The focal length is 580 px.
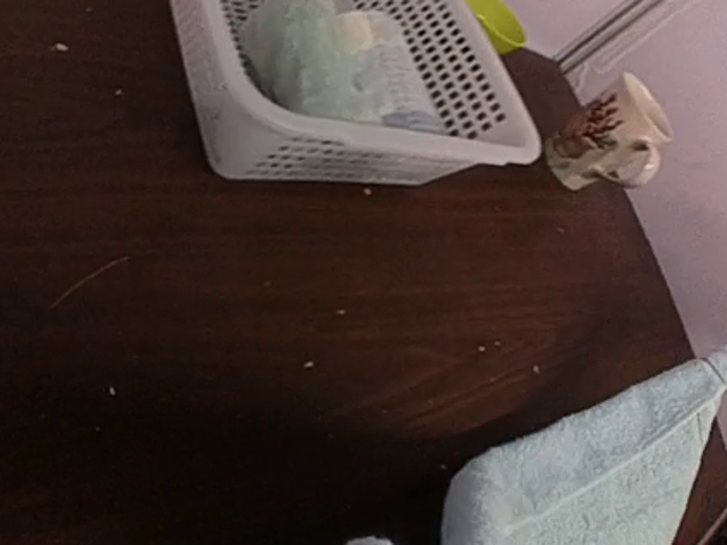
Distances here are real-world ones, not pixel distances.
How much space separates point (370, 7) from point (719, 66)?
0.55 metres

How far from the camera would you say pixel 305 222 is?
395 millimetres

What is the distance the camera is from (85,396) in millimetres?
259

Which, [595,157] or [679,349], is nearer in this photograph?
[595,157]

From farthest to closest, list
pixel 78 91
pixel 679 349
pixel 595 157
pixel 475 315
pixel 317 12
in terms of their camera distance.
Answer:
pixel 679 349, pixel 595 157, pixel 475 315, pixel 317 12, pixel 78 91

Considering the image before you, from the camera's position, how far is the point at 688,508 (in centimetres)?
53.8

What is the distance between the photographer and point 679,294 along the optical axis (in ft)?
2.56

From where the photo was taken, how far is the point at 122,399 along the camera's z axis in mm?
271

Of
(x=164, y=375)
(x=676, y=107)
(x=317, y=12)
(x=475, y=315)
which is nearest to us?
(x=164, y=375)

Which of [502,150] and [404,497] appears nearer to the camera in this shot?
[404,497]

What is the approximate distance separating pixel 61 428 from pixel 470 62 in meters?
0.40

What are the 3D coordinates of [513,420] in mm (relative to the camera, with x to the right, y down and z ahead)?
(117, 114, 430)

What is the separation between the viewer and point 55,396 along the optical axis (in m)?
0.25

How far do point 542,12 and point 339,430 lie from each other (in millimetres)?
719

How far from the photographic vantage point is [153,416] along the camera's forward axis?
27.6 centimetres

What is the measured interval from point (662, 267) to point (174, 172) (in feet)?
2.35

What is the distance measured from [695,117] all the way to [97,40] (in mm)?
789

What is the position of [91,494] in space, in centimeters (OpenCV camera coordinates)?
(-13.0, 10.3, 24.0)

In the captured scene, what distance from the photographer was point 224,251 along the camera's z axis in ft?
1.14

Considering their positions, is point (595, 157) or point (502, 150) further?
point (595, 157)

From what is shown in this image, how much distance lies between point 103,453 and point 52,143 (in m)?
0.18

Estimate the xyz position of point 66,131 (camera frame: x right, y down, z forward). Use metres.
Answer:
(-0.181, -0.089, 0.316)

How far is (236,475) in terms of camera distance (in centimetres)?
28.7
